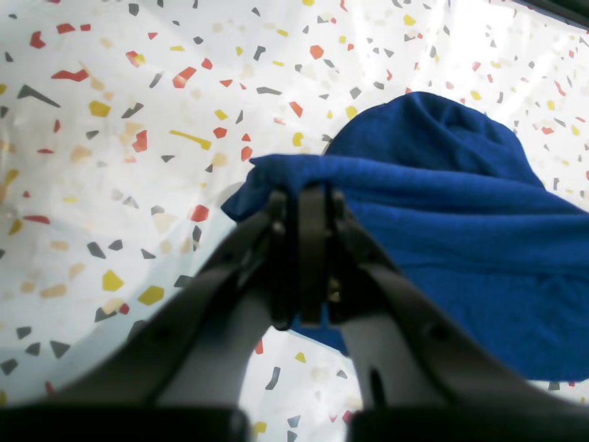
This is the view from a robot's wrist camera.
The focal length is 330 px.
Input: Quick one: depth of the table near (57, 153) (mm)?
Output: 212 millimetres.
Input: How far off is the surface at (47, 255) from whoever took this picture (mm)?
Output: 197 millimetres.
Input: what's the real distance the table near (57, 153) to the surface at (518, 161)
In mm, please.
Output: 341 millimetres.
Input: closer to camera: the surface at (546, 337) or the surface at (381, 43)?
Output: The surface at (546, 337).
